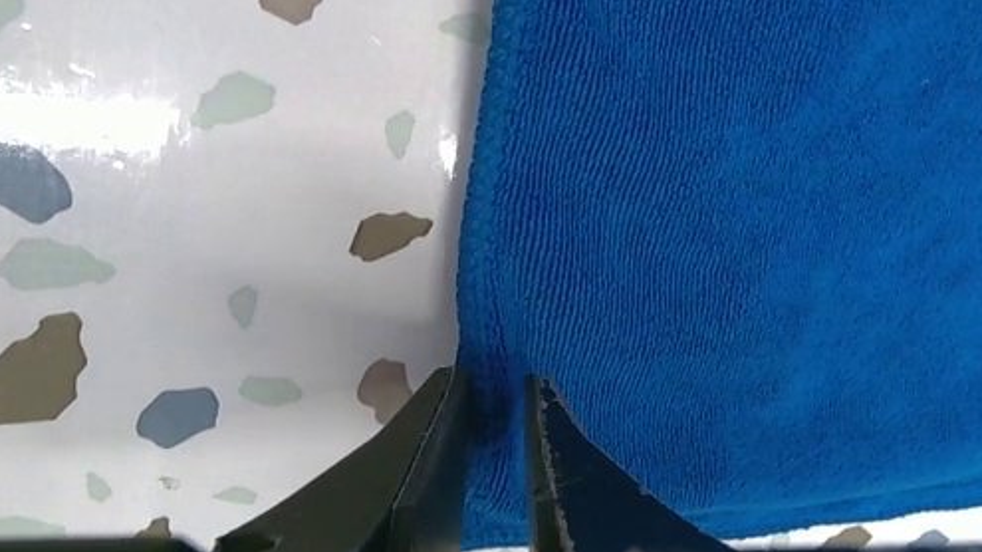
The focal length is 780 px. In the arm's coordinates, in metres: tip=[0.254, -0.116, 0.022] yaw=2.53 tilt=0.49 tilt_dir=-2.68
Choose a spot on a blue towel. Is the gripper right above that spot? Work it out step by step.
Blue towel: at (812, 203)
Where the gripper would land: (486, 367)
Offset right in the image ~ 0.069 m
Offset up in the image ~ 0.029 m
Image right, in the arm's axes = (cos(yaw), sin(yaw)) = (cos(2.53), sin(2.53)) = (-0.819, 0.574)
Image up, in the arm's axes = (-sin(yaw), cos(yaw)) = (-0.574, -0.819)
Move = offset right * image right + offset up * image up = 0.069 * (-0.819, 0.574) + 0.029 * (-0.574, -0.819) = (-0.073, 0.016) m
Target = tip + move = (0.254, -0.116) + (-0.073, 0.016) = (0.181, -0.100) m
Length of the move = sqrt((-0.073)**2 + 0.016**2) = 0.075 m
Lined up (within 0.02 m)? 0.075 >= 0.02, so no
